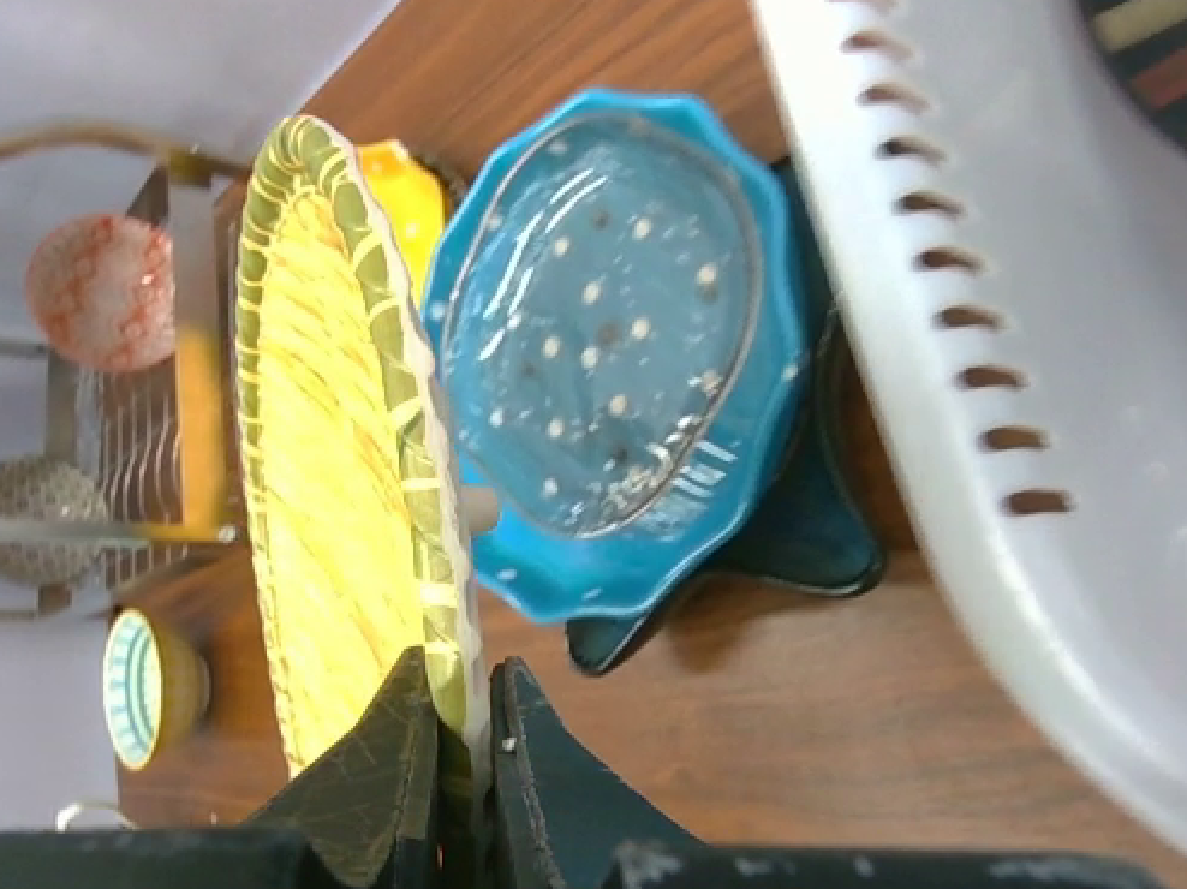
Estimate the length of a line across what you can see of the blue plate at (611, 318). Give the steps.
Actual span ~ 18.4 cm
Edges: (578, 98), (661, 593)
Span in the image = sqrt((661 - 578)**2 + (593 - 98)**2) = 502 px
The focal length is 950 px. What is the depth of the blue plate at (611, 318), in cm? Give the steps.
Distance = focal length * actual span / span in the image = 950 * 18.4 / 502 = 34.8 cm
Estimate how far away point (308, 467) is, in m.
0.220
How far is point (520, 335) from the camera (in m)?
0.391
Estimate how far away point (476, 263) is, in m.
0.405
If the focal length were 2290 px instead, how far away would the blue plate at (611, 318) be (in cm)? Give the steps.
Distance = focal length * actual span / span in the image = 2290 * 18.4 / 502 = 83.9 cm
